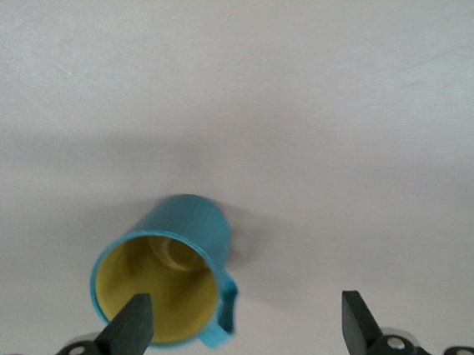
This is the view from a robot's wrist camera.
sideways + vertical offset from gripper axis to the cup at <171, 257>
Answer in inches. 2.9 to the left, 0.9 down
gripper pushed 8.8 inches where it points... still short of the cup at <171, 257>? No.
